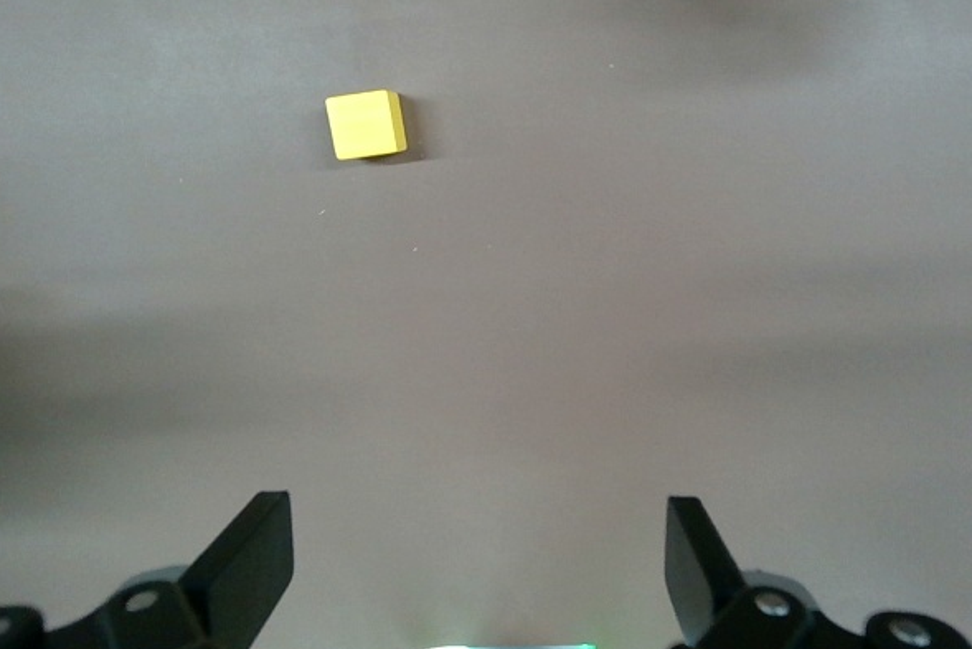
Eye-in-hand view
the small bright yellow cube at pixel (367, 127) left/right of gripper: Left.
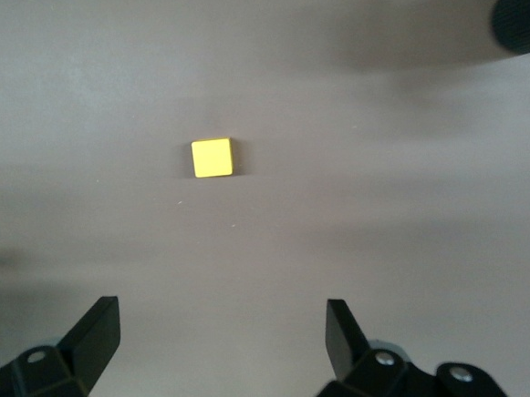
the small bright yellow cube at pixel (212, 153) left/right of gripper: Left.
